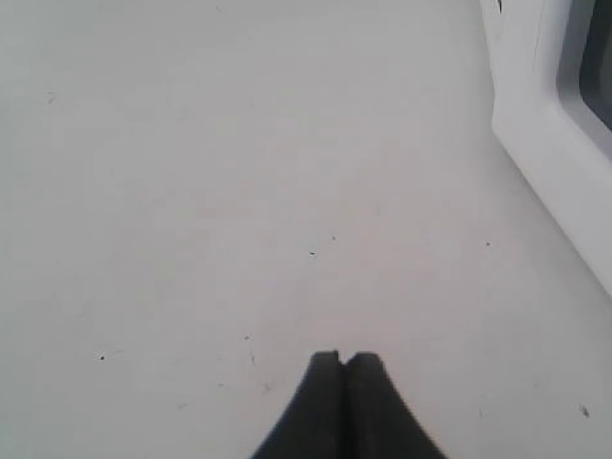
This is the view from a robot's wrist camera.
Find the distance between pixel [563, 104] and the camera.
About 29.2 cm
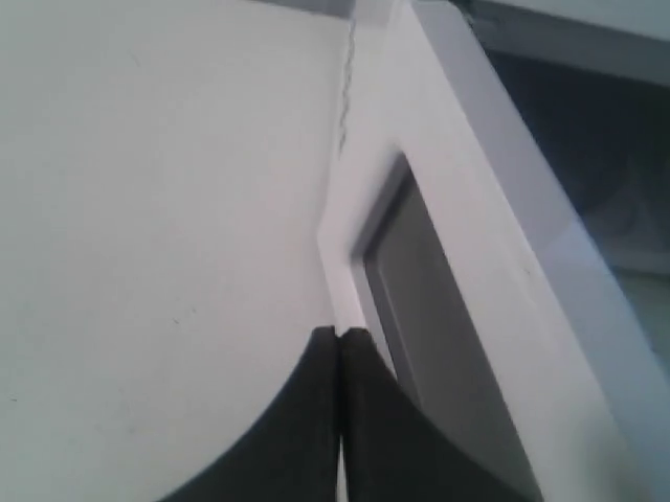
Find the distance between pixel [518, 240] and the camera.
About 18.8 cm
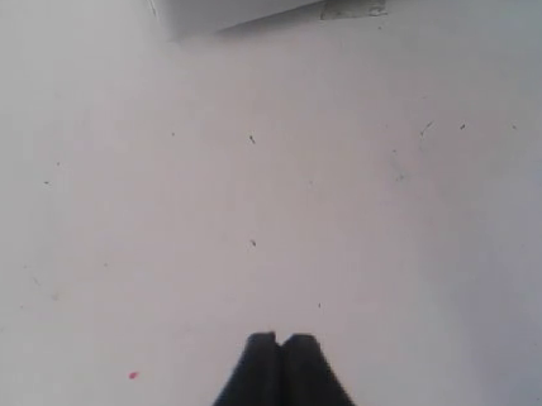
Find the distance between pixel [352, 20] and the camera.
About 46.9 cm
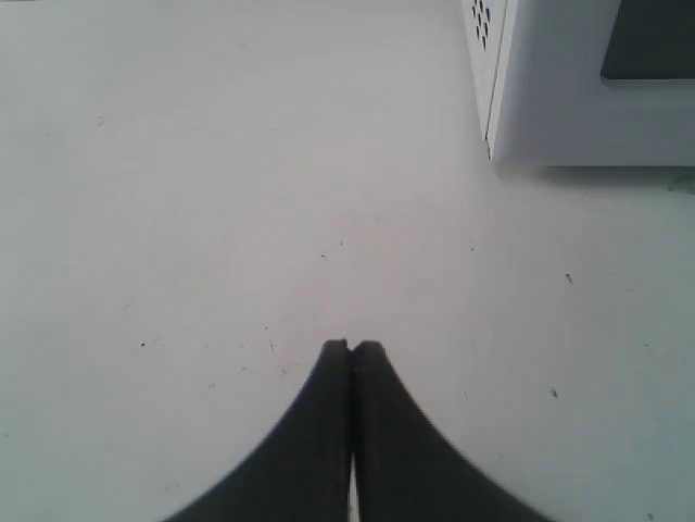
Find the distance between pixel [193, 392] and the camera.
About 25.2 cm
